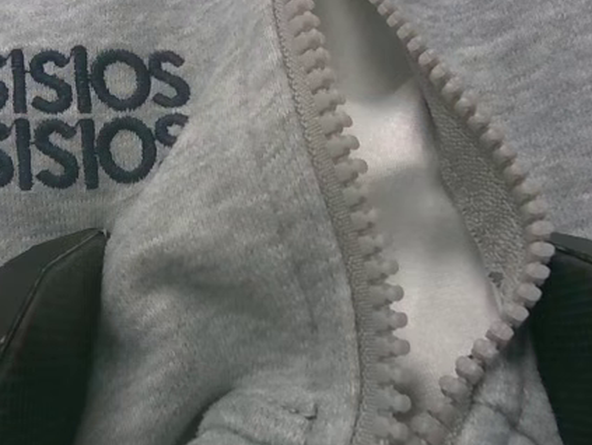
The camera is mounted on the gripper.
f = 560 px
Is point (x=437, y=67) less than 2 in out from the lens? no
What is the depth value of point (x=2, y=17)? ~3.9 in
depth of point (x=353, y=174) ~3.2 in
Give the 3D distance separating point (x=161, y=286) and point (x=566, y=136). ~3.1 in
